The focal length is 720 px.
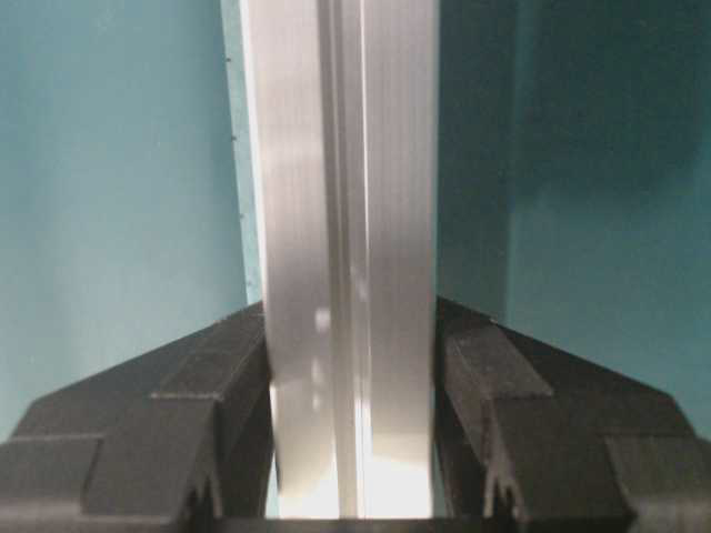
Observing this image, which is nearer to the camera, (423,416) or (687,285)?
(423,416)

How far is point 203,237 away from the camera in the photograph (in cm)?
17.9

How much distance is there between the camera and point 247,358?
107mm

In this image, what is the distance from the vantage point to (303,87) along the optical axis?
0.353 ft

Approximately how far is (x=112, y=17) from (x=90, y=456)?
11.4 cm

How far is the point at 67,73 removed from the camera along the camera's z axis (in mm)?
163

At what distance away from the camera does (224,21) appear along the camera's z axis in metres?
0.159

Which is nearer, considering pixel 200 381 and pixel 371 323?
pixel 200 381

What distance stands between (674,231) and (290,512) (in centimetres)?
11.7

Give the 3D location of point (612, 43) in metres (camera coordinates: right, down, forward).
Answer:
(0.059, -0.053, 0.163)

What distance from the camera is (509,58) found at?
0.163 m

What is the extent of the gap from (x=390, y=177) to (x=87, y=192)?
0.094 m

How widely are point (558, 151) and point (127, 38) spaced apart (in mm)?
102

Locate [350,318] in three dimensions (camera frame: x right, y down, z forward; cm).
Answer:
(0.0, 0.7, 12.2)

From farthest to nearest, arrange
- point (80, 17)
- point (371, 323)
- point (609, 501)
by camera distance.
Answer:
point (80, 17), point (371, 323), point (609, 501)

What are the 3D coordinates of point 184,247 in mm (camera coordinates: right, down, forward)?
(-42, -8, 180)

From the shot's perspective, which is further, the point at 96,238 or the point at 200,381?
the point at 96,238

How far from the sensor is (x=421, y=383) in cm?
12.1

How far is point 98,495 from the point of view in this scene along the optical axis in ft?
0.237

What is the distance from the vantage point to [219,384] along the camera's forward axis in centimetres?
9.4

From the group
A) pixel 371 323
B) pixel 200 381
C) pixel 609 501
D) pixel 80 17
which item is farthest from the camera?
pixel 80 17

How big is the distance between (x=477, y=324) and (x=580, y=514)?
5.6 centimetres

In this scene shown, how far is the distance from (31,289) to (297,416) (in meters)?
0.096
